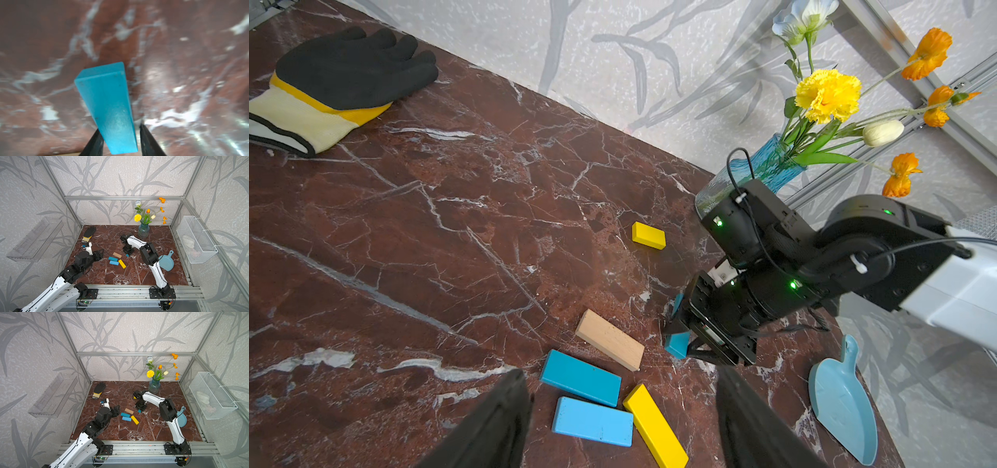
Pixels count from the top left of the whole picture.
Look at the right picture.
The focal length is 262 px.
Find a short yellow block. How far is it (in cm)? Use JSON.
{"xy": [649, 235], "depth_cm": 45.4}
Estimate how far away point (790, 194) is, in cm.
84.8
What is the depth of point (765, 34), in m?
0.497
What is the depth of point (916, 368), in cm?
56.6
